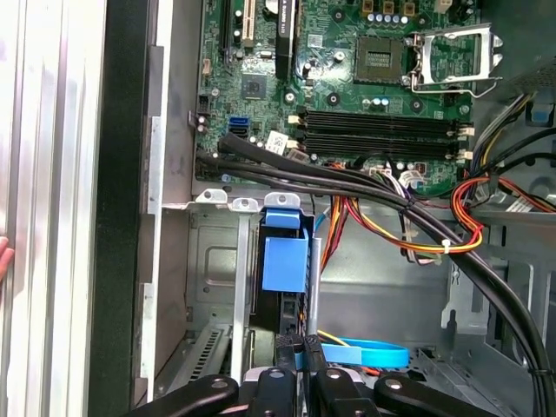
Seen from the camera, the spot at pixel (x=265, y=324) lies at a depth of 17.3 centimetres.
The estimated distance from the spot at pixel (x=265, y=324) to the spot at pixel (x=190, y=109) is 19.5 centimetres.
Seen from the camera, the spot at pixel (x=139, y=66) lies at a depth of 14.9 centimetres.
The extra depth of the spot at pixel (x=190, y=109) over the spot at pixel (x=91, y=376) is 13.8 centimetres.
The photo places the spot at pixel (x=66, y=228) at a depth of 32.4 centimetres.
